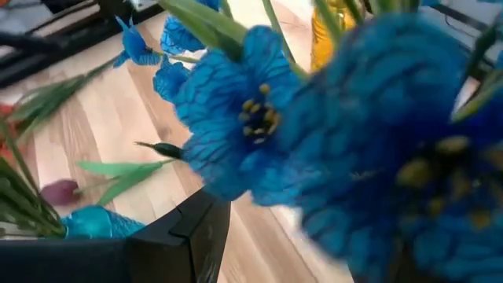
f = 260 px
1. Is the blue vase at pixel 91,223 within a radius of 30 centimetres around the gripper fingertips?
yep
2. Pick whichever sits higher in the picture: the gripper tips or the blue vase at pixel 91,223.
the gripper tips
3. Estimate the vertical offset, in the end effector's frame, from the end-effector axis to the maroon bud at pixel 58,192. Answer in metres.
down 0.118 metres
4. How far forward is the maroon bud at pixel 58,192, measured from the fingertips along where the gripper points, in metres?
0.183 metres
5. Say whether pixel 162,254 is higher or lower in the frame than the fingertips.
lower
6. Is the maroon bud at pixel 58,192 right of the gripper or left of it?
left
